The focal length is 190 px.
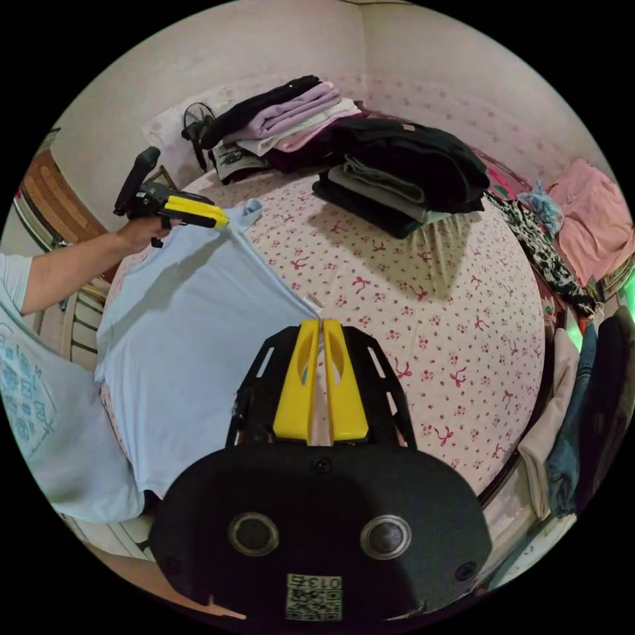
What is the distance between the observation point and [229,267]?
0.343m

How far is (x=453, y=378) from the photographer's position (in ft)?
0.756

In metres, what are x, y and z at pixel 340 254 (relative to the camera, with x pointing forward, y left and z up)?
(0.329, -0.040, 0.129)

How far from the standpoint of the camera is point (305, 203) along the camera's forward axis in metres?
0.403

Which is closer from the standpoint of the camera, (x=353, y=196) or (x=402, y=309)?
(x=402, y=309)

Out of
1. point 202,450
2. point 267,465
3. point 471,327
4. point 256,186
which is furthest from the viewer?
point 256,186

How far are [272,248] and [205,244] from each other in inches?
7.64

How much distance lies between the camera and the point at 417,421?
8.46 inches

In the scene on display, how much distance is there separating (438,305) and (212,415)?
1.336ft

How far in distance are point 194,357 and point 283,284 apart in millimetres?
204

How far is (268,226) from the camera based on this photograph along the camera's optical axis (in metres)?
0.380

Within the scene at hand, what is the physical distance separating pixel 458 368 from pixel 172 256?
26.55 inches

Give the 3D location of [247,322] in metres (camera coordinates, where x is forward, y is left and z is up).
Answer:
(0.291, 0.119, 0.002)

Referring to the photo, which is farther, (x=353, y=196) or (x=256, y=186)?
(x=256, y=186)

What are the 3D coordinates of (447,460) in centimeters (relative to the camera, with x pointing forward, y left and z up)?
(18.5, -18.7, -19.8)

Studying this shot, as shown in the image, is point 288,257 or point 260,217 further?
point 260,217

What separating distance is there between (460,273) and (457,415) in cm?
26.0

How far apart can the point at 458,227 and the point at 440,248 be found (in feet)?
0.385

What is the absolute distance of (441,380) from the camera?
0.761 ft

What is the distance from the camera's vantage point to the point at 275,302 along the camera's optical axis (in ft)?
0.991

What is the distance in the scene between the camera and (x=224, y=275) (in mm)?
335

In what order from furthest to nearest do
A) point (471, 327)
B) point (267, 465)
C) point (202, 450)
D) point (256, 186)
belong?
1. point (256, 186)
2. point (471, 327)
3. point (202, 450)
4. point (267, 465)

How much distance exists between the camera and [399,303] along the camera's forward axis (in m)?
0.283
